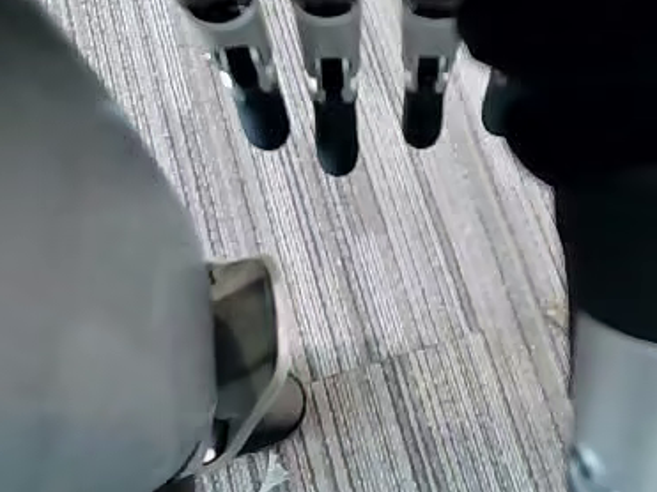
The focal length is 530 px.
The point at 262,204 to the point at 514,314, how far? Measure in cm.
23.7 cm

Checking: how far is the point at 25,464 from my camera right now? Measure in cm.
8.6 cm

Depth reading at the point at 262,204? Measure in cm.
46.3 cm

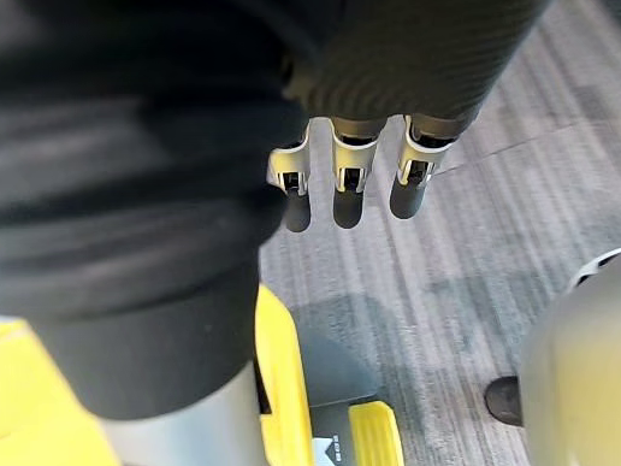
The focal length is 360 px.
The point at 559,347 to the point at 364,5, how far? Measure in cm.
14.6 cm

Checking: how far is the point at 235,450 from my camera right now? Measure in cm.
6.8 cm

Depth reading at the point at 364,5? Measure in cm.
5.2 cm

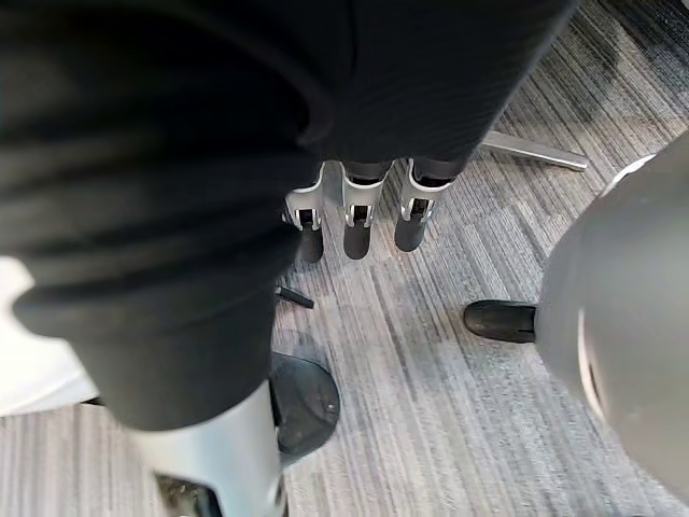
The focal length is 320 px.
The point at 587,459 to the point at 187,199, how far? Measure in cm.
62.2 cm

Checking: how far is the point at 387,421 from my camera right now? Measure in cm.
58.1 cm

Depth reading at the point at 660,325? Measure in cm.
13.2 cm

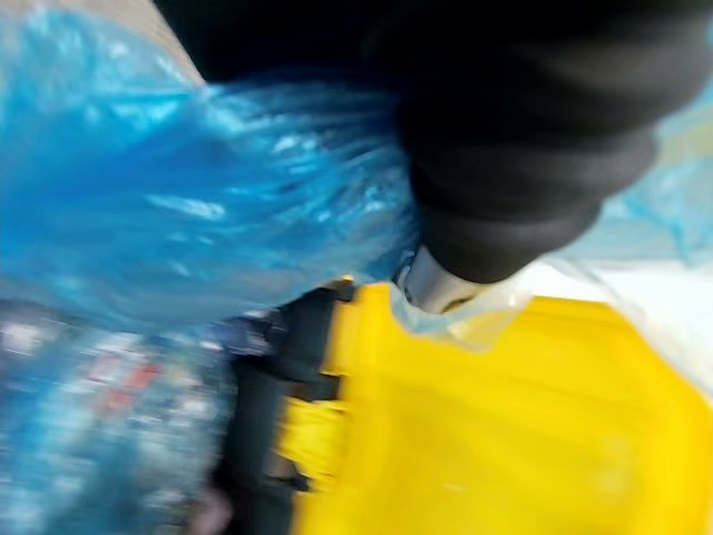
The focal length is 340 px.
The point at 475,280 to the point at 277,105, how far? Measure in cm.
6.3 cm

Checking: how far is the point at 433,264 from my camera right now? Measure in cm.
8.9 cm

Depth reading at the point at 663,70? Measure in cm.
4.4 cm

